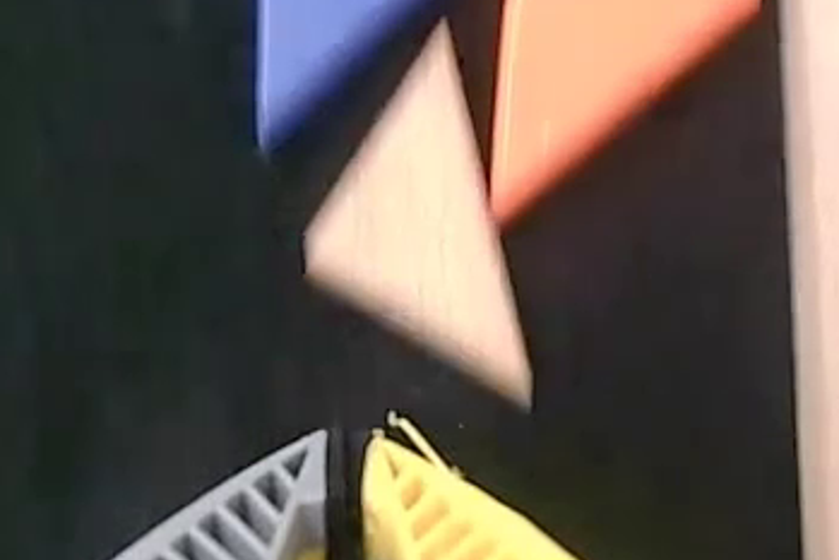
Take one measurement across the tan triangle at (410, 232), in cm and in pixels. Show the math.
Actual size ≈ 2.6 cm
Edges: (307, 257), (486, 214)
Size in pixels = sqrt((486 - 307)^2 + (257 - 214)^2) = 184 px
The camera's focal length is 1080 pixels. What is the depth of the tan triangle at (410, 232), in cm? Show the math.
Depth = focal length * actual size / size in pixels = 1080 * 2.6 / 184 = 15.3 cm
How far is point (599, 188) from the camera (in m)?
0.15
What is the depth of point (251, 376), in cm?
14.9
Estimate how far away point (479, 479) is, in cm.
14.5
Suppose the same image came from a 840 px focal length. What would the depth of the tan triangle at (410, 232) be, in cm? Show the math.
Depth = focal length * actual size / size in pixels = 840 * 2.6 / 184 = 11.9 cm
